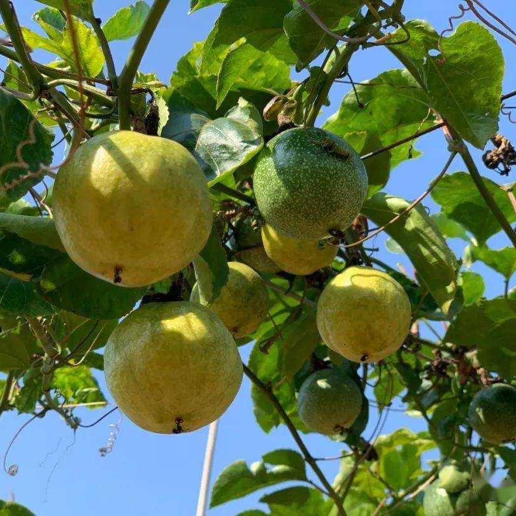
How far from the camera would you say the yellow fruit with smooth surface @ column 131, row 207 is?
Depth: 19.6 inches.
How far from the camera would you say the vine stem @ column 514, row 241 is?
Depth: 32.4 inches.
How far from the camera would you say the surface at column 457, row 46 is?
Depth: 25.6 inches.
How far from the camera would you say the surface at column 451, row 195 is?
Depth: 38.0 inches.
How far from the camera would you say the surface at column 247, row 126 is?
Depth: 24.7 inches.
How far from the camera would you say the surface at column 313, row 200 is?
Depth: 25.0 inches.
